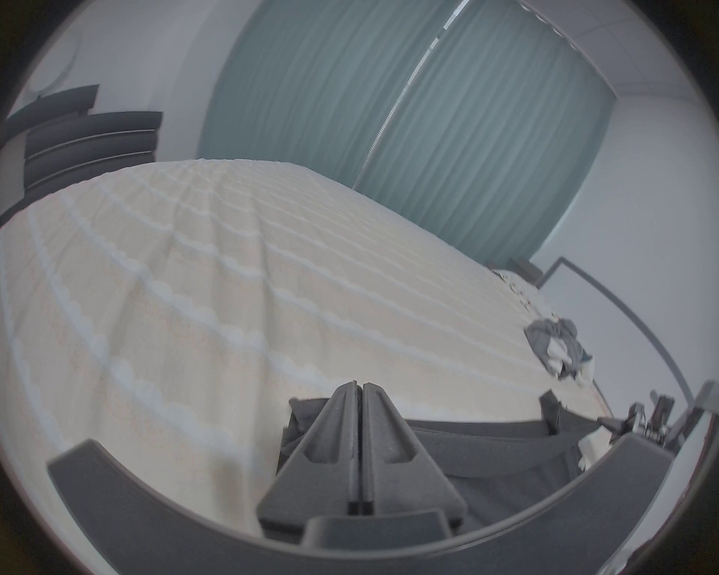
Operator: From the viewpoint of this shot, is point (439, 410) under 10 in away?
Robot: yes
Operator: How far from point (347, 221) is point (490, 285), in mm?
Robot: 731 mm
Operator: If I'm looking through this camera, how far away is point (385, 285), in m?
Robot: 0.323 m
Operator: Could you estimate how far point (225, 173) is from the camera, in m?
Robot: 0.403 m
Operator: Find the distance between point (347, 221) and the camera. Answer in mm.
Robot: 502 mm
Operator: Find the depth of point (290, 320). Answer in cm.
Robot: 18.2 cm
